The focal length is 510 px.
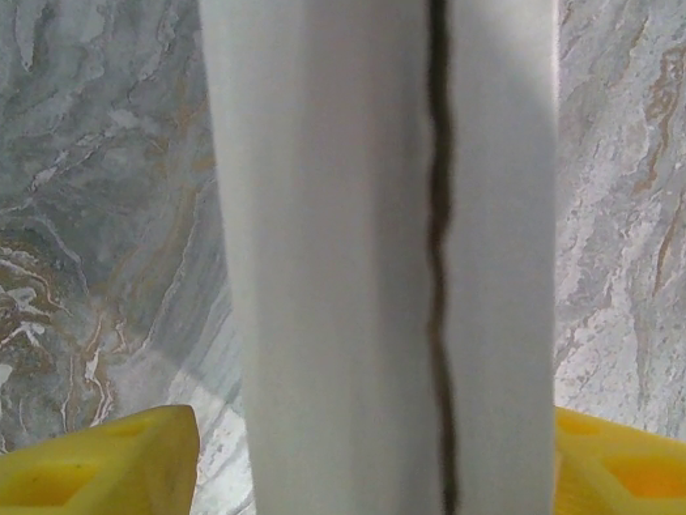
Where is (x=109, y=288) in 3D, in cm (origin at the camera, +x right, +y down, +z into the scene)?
(-8.0, 1.0, 17.4)

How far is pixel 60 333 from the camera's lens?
17.4 cm

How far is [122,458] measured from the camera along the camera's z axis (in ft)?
0.23

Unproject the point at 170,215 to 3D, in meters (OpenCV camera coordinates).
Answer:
(-0.058, -0.014, 0.173)

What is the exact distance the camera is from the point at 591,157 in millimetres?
186

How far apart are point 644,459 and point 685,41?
0.578ft

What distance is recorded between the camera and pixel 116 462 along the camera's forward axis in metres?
0.07

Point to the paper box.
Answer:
(336, 254)

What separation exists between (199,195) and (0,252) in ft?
0.22

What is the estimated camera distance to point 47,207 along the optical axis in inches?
6.61

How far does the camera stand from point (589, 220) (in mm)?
189

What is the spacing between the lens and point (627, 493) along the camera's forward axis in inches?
2.42

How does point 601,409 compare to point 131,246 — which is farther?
point 601,409

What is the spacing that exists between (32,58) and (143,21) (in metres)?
0.04

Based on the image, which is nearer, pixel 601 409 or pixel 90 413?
pixel 90 413

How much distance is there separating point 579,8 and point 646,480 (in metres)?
0.16

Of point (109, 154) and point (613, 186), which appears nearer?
point (109, 154)

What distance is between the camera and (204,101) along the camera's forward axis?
16.8cm
